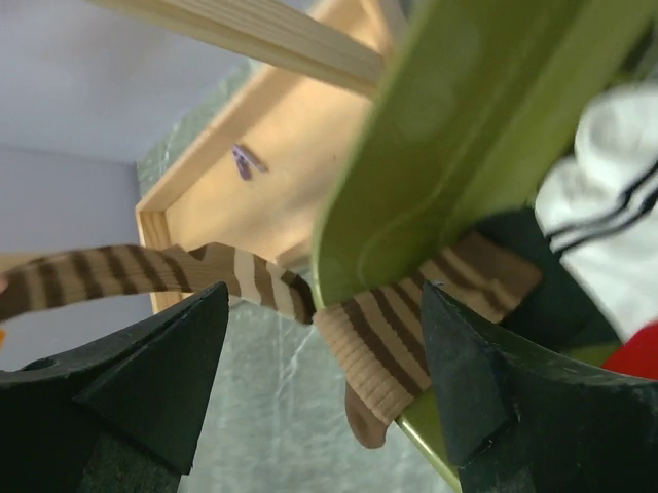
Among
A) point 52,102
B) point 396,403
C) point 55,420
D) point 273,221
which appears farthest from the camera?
point 52,102

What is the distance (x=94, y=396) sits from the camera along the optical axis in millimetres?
69

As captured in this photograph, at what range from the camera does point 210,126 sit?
1.853 ft

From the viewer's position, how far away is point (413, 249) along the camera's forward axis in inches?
13.24

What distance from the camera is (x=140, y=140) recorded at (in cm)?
79.1

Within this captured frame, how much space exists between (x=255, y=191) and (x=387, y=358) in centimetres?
38.7

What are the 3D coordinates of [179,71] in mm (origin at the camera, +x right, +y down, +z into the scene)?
(-237, -261, 604)

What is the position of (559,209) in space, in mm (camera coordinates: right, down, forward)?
(157, -25, 283)

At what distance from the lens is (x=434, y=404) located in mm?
232

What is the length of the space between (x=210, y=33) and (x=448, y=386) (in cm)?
22.4

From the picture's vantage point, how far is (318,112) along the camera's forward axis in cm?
48.7

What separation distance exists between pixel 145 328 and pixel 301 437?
0.489m

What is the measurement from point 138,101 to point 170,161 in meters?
0.121

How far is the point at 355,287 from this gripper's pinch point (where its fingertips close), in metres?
0.140

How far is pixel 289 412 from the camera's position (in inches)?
21.44

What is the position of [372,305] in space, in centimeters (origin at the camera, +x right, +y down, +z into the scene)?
(2.4, 4.1, 27.1)

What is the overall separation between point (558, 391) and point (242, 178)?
57.6cm

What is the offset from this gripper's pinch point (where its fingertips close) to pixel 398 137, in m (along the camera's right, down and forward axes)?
(0.044, -0.087, 0.108)

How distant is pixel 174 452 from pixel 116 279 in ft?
0.844

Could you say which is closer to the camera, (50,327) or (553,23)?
(553,23)

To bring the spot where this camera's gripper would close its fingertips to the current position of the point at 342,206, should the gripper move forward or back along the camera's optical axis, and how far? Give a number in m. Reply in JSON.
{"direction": "forward", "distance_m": 0.115}

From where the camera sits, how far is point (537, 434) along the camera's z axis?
0.062 m

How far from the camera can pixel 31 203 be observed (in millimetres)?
737

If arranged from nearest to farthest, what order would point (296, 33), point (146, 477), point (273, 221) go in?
1. point (146, 477)
2. point (296, 33)
3. point (273, 221)

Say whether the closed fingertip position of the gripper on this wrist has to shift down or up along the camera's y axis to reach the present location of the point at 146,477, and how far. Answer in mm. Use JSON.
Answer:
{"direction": "down", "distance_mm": 33}

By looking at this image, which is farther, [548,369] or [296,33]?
[296,33]

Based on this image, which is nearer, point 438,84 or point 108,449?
point 108,449
